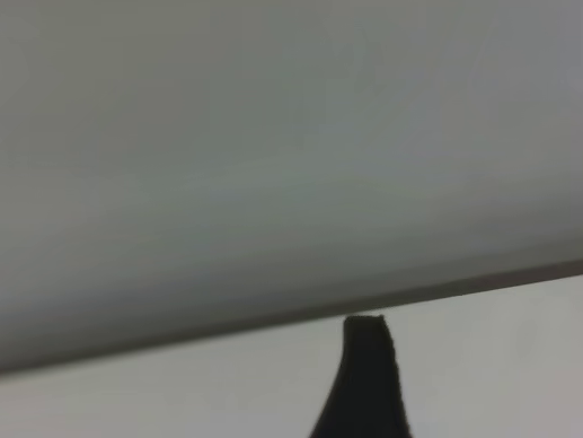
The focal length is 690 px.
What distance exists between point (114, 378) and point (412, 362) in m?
0.218

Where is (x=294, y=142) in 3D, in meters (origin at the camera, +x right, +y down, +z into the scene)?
(0.002, -0.051, 0.464)

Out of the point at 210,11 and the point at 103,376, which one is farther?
the point at 103,376

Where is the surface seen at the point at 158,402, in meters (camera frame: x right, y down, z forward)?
(-0.095, 0.131, 0.495)

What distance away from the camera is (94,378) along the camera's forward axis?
19.92 inches

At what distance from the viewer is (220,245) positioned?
533 millimetres

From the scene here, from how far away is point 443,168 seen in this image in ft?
1.699

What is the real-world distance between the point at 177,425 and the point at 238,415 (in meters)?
0.043

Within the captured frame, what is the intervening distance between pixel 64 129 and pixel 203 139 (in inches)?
3.32

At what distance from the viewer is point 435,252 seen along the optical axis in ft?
1.966

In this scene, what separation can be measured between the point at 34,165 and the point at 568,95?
14.14 inches

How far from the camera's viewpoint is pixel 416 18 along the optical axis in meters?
0.404

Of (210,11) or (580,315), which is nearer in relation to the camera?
(210,11)

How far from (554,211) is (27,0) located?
44.3 cm

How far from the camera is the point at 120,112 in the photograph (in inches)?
16.20

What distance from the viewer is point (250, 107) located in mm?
431

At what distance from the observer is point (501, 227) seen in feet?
1.942

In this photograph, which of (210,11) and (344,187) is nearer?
(210,11)

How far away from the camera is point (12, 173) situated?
430 mm

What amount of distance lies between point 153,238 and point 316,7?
21.7cm

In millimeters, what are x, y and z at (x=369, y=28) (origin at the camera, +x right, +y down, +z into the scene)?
(45, -111, 403)
